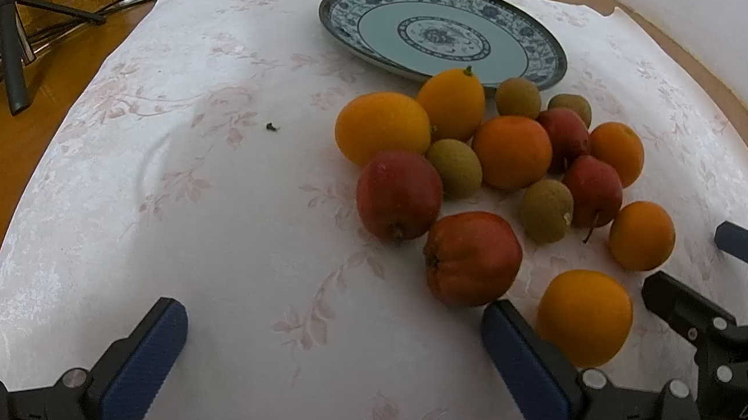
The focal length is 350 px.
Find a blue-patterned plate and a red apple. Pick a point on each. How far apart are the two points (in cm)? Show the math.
Blue-patterned plate: at (413, 27), depth ≈ 22.7 cm
Red apple: at (398, 194), depth ≈ 11.3 cm
Difference in the image plane ≈ 12.8 cm
Depth difference = 22.7 - 11.3 = 11.4 cm
Distance = √(difference in the image plane² + depth difference²) = √(12.8² + 11.4²) = 17.1 cm
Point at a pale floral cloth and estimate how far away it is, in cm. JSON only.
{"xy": [327, 412], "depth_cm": 9.3}
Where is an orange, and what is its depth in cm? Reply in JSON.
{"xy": [584, 311], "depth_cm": 8.4}
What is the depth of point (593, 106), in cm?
18.9
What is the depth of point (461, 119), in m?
0.14
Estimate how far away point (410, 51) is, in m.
0.20
